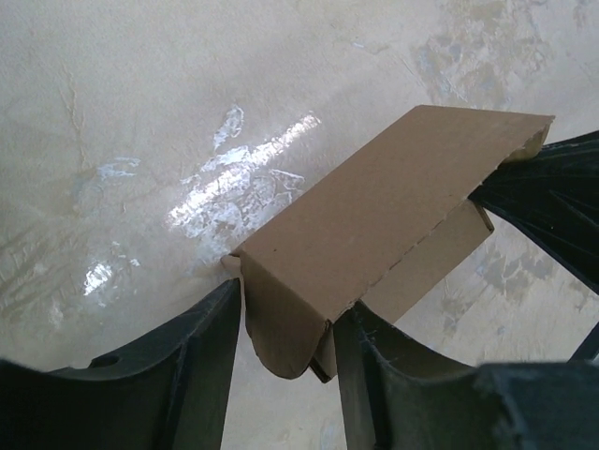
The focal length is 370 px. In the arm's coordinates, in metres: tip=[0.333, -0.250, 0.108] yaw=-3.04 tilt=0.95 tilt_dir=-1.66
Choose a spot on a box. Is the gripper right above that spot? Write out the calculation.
Box: at (377, 233)
Where the gripper would land: (285, 288)
Error right in the picture ≈ 0.025 m
Error up in the picture ≈ 0.021 m
Picture right, in the arm's axes = (cos(yaw), sin(yaw)) = (cos(-3.04), sin(-3.04)) = (-0.995, -0.101)
Picture up, in the arm's axes = (-sin(yaw), cos(yaw)) = (0.101, -0.995)
Move = error right * picture right + error up * picture up = 0.025 * (-0.995, -0.101) + 0.021 * (0.101, -0.995) = (-0.023, -0.023) m
Goal = tip + move = (0.333, -0.250) + (-0.023, -0.023) = (0.310, -0.273) m
Length of the move = sqrt((-0.023)^2 + (-0.023)^2) = 0.033 m
Lined up (within 0.02 m)? 0.033 >= 0.02, so no
